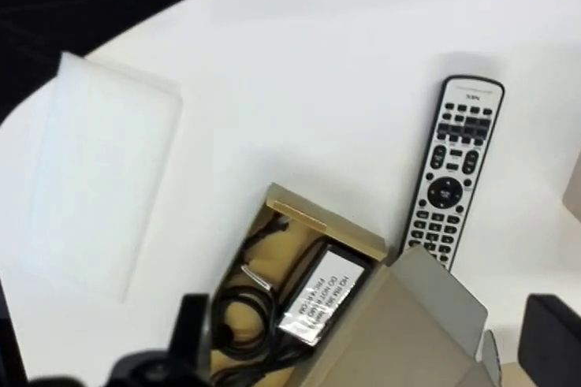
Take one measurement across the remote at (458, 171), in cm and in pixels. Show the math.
True span ≈ 4.9 cm
Endpoints: (423, 162), (479, 177)
Span in pixels = √((479 − 423)² + (177 − 162)²) = 58 px
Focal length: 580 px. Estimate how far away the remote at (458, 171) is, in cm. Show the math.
Depth = focal length × true span ÷ span in pixels = 580 × 4.9 ÷ 58 = 49.0 cm
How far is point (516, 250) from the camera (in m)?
0.542
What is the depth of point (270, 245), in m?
0.562
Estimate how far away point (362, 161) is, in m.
0.525
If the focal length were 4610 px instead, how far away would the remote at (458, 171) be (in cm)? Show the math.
Depth = focal length × true span ÷ span in pixels = 4610 × 4.9 ÷ 58 = 389.5 cm
